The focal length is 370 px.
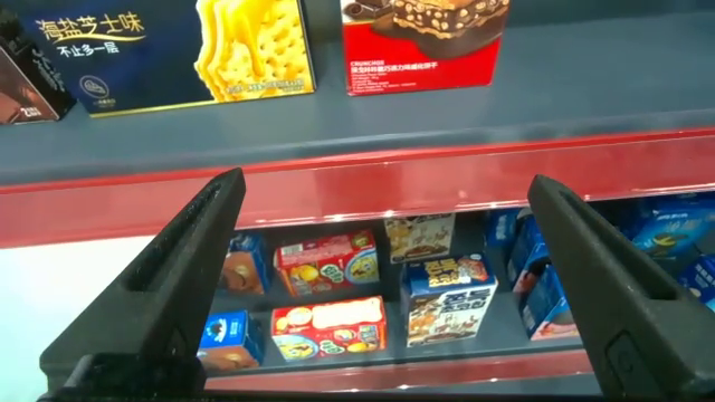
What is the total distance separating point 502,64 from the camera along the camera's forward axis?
0.859 ft

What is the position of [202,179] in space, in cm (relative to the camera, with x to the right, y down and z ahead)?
(-9.2, -1.5, 21.6)

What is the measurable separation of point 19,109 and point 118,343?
0.880ft

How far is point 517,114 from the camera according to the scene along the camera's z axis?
22.2cm

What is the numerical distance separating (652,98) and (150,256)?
28.0 centimetres

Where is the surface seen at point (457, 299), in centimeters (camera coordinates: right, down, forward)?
(11.6, 11.0, 42.7)

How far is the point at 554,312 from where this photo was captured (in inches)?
17.38

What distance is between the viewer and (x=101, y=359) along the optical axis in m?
0.064

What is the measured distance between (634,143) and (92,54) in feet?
1.075

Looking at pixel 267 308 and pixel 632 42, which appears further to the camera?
pixel 267 308

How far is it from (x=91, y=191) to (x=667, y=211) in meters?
0.624

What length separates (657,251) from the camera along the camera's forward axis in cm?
52.9

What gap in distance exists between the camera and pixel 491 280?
415 mm

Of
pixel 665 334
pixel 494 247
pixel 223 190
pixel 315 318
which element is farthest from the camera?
pixel 494 247

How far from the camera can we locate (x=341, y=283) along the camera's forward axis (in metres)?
0.560

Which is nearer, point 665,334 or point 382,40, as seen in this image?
point 665,334

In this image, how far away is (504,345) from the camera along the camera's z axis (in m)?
0.494

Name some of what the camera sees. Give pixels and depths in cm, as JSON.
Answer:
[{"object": "red wafer box", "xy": [425, 39], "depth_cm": 21.9}]
